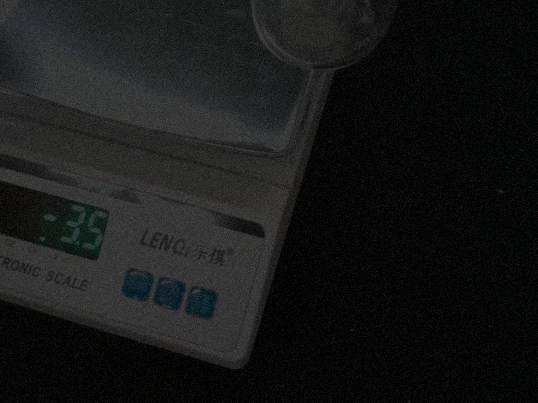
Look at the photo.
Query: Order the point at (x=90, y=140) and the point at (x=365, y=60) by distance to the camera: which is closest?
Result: That would be the point at (x=90, y=140).
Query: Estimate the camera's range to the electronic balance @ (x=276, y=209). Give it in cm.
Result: Roughly 24.7 cm.
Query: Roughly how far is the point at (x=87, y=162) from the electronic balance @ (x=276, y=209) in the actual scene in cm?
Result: approx 9.7 cm
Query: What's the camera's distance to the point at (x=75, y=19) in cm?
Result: Roughly 27.9 cm.
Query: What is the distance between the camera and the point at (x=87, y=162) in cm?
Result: That's 25.7 cm.
